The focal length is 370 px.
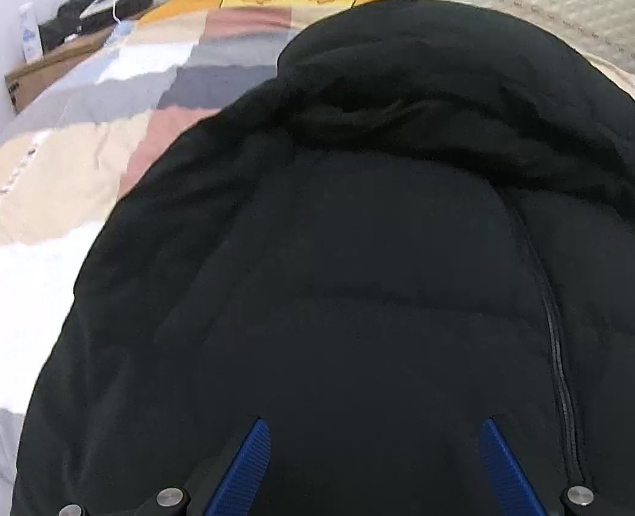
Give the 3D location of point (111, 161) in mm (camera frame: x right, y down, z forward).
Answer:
(-228, -113, 357)

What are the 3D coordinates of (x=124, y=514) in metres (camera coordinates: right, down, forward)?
(-0.050, 0.057, 0.065)

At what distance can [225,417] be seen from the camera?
0.15m

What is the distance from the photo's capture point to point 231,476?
0.08 metres

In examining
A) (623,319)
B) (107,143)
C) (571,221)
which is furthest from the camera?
(107,143)

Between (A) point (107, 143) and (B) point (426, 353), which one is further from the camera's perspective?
(A) point (107, 143)

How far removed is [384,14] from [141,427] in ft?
1.16

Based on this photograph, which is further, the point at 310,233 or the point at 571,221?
the point at 571,221

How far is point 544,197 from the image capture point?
0.924 ft

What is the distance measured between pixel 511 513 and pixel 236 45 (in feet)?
2.41

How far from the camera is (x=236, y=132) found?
273 millimetres

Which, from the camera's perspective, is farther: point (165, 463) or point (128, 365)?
point (128, 365)

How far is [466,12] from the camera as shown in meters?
0.27

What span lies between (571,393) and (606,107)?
283 mm

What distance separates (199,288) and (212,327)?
0.096 feet

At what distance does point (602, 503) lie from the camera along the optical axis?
0.05 meters

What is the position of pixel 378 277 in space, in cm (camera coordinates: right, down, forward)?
(3.4, 1.1, 20.4)

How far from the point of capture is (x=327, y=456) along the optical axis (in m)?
0.13

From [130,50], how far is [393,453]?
832mm

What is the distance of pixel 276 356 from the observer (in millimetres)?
170

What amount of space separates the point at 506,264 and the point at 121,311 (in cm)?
23.1

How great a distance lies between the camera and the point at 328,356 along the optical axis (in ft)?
0.55

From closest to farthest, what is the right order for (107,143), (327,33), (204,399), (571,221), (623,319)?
1. (204,399)
2. (623,319)
3. (571,221)
4. (327,33)
5. (107,143)
